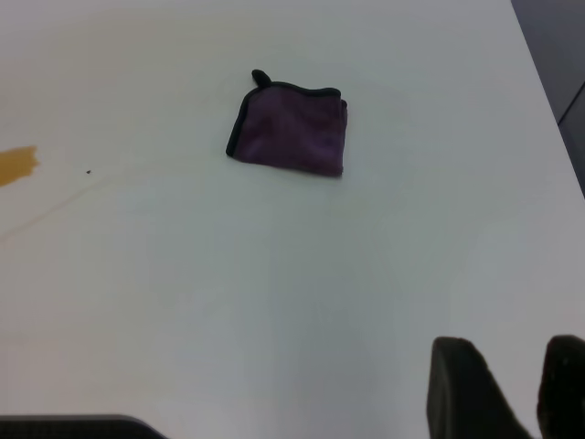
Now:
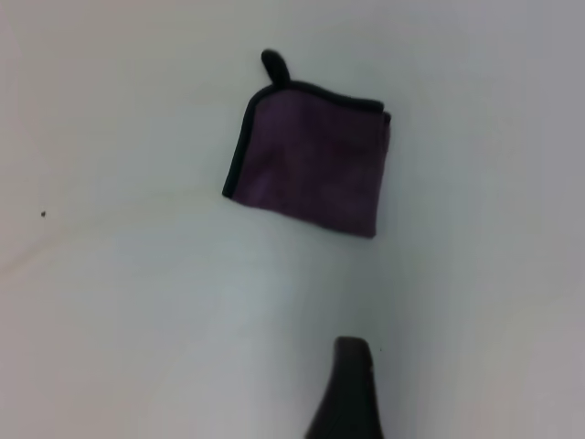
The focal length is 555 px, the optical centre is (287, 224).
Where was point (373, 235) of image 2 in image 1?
[340, 173]
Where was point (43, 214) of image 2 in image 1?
[88, 172]
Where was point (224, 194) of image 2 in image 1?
[227, 153]
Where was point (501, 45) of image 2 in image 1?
[418, 68]
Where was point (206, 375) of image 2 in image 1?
[216, 275]
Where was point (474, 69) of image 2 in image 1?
[402, 81]
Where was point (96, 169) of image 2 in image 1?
[130, 143]
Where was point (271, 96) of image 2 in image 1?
[259, 92]
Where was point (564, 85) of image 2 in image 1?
[467, 88]
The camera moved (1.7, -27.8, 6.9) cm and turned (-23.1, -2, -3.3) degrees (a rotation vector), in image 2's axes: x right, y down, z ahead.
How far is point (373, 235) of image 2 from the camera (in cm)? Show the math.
In image 1: (340, 173)
Lens distortion: small
Without the rotation = (340, 173) rotated by (23.1, 2, 3.3) degrees = (378, -72)
Shift in y = -72 − 235 = -307 px
Pixels from centre = -72 − 224 = -296 px
Depth = (focal length × move down − pixels from centre × move ahead) ÷ shift = (555 × (-27.8) − (-296) × 6.9) ÷ (-307) = (-15429 − (-2042.4)) ÷ (-307) = -13386.6 ÷ (-307) = 43.6 cm
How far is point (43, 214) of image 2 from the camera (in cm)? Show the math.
In image 1: (88, 172)
Lens distortion: small
Without the rotation = (88, 172) rotated by (23.1, 2, 3.3) degrees = (95, -87)
Shift in y = -87 − 214 = -301 px
Pixels from centre = -87 − 224 = -311 px
Depth = (focal length × move down − pixels from centre × move ahead) ÷ shift = (555 × (-27.8) − (-311) × 6.9) ÷ (-301) = (-15429 − (-2145.9)) ÷ (-301) = -13283.1 ÷ (-301) = 44.1 cm
